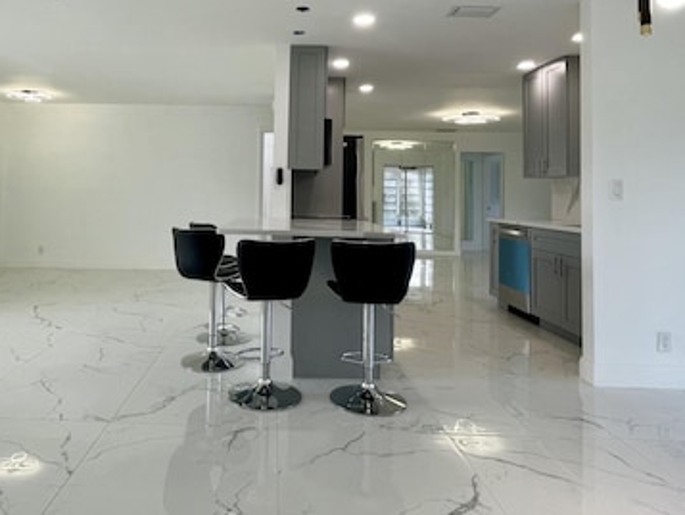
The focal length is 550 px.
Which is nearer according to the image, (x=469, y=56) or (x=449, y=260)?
(x=469, y=56)

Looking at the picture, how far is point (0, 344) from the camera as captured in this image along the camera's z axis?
13.5ft

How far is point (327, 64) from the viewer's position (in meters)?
4.85

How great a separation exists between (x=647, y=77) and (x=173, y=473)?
3.65 meters

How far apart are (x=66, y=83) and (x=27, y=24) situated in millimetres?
2526

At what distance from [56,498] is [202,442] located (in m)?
0.71

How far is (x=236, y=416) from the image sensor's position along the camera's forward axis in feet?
10.1

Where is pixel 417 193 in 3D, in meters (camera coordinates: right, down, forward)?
(1.67, -1.58, 13.16)

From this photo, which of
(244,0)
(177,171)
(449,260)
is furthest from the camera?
(449,260)

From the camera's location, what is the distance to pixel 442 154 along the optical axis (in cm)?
1258

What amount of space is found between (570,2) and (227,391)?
3.39 m

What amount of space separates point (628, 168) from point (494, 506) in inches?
95.4

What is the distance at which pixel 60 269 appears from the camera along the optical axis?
784 cm

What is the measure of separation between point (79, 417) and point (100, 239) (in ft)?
18.7

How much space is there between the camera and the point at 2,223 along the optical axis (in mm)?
7768

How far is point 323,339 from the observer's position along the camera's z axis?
3.80 metres

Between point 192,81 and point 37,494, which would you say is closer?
point 37,494

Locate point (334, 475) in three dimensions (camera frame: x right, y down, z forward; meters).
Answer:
(-0.06, 0.91, 2.53)

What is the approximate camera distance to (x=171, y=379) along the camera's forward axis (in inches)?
141

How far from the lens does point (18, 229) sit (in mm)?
7819

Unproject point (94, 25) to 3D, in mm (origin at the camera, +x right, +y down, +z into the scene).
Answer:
(-1993, -1857, 4012)

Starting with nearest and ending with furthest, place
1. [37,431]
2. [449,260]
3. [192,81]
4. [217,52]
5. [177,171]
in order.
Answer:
[37,431] < [217,52] < [192,81] < [177,171] < [449,260]

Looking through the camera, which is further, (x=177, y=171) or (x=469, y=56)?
(x=177, y=171)
